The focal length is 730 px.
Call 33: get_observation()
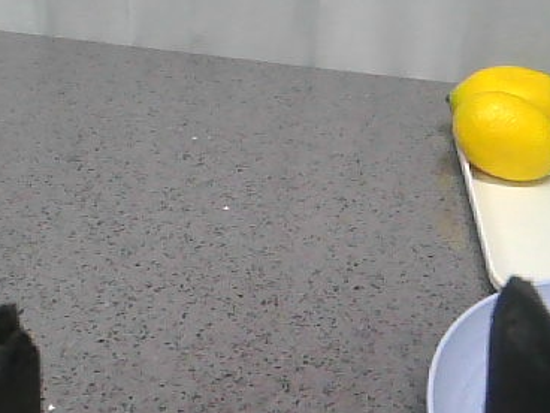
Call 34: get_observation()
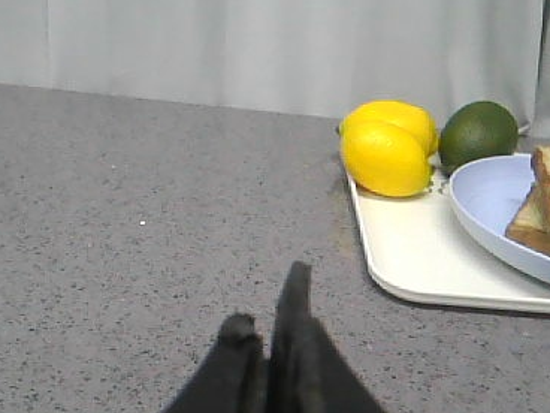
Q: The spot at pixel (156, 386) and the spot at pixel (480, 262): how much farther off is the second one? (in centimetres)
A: Around 15.0 cm
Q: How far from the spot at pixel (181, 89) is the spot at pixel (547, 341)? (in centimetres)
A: Around 48.1 cm
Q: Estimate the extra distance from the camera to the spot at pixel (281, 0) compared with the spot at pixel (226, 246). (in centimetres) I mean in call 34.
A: Around 22.3 cm
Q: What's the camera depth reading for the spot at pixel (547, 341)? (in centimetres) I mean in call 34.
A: Around 46.1 cm
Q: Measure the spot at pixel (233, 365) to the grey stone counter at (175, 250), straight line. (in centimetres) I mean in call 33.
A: Around 10.3 cm
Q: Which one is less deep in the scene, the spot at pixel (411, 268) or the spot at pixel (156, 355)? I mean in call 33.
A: The spot at pixel (156, 355)
